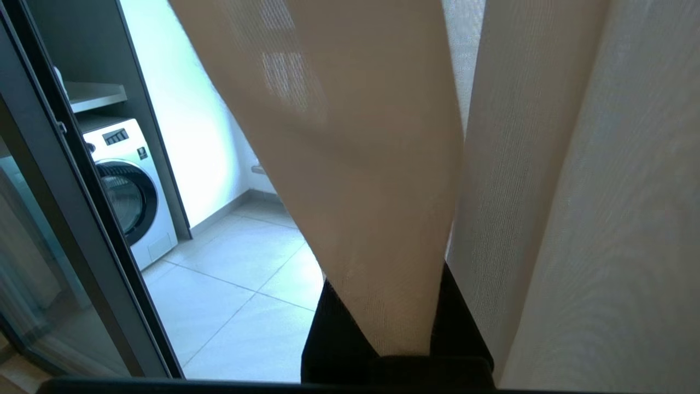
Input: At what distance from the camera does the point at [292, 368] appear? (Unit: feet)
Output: 4.9
